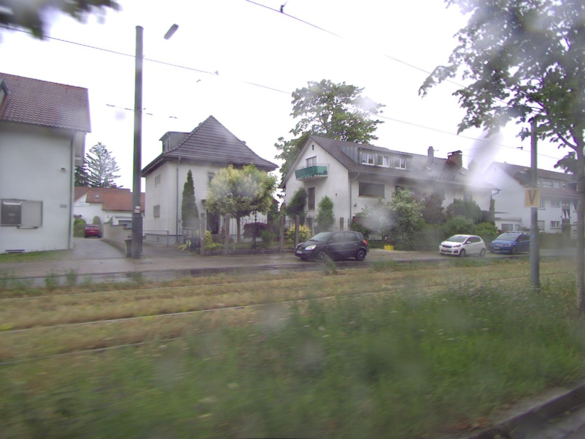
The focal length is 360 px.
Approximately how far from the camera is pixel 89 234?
45.2 meters

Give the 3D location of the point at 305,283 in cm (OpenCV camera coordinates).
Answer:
(35, 170, 992)

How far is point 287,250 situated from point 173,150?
11.6 metres

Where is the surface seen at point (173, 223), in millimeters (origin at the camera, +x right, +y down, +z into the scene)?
(-8912, 290, 26587)

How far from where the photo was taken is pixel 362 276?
11.7 meters

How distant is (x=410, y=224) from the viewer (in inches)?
1094

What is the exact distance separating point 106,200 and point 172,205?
43.7 m

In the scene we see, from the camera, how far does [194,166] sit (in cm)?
2750

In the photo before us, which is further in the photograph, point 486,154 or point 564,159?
point 486,154

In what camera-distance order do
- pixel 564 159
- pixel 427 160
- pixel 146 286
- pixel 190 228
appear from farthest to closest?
1. pixel 427 160
2. pixel 190 228
3. pixel 146 286
4. pixel 564 159

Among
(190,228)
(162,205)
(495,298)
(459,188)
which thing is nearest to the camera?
(495,298)

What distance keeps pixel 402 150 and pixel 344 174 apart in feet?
46.4

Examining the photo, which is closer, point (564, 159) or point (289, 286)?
point (564, 159)

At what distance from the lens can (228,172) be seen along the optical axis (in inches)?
923

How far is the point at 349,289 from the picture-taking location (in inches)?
353

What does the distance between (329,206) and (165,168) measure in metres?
14.8

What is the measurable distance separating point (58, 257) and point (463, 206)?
3386 cm

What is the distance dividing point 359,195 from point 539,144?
81.5 ft

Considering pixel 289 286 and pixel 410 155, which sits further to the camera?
pixel 410 155

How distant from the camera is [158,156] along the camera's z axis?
1043 inches

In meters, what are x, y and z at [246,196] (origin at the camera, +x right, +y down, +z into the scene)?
(-2.91, -1.40, 22.41)

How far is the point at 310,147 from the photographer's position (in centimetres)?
3646

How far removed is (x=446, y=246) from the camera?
25277mm
